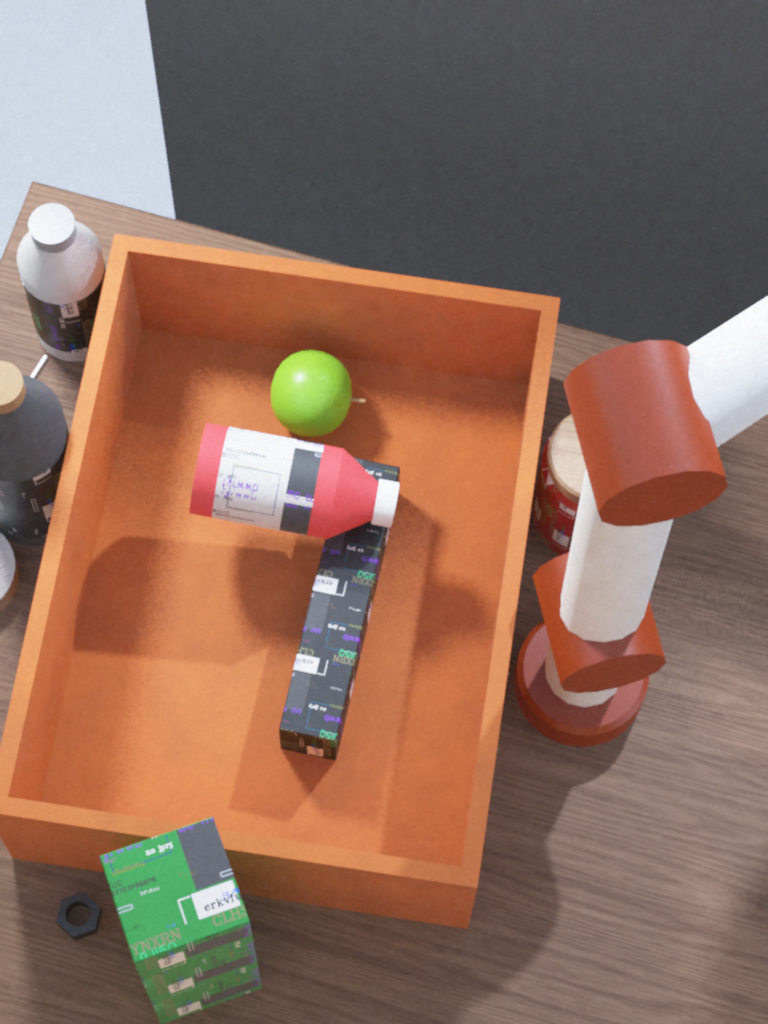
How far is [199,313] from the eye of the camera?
5.343ft

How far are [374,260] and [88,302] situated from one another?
2.239ft

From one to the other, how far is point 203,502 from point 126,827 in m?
0.23

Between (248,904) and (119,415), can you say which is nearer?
(248,904)

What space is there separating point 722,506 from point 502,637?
245 mm

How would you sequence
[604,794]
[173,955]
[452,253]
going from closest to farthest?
1. [173,955]
2. [604,794]
3. [452,253]

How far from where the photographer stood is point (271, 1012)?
1491mm

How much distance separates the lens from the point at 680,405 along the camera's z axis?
1.16m

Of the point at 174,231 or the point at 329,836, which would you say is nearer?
the point at 329,836

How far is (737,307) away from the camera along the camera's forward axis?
83.24 inches

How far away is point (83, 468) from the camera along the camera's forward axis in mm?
1511

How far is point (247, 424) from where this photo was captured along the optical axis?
163.9 centimetres

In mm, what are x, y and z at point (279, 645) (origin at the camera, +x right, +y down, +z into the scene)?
(-71, 90, 1579)

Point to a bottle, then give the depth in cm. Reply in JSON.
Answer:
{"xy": [286, 484], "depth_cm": 150.9}

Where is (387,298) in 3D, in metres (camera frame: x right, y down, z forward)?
(0.002, -0.143, 1.563)

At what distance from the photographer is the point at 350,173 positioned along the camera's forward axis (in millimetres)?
2095

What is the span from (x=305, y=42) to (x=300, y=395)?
1.483ft

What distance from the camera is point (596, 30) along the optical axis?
1786 millimetres
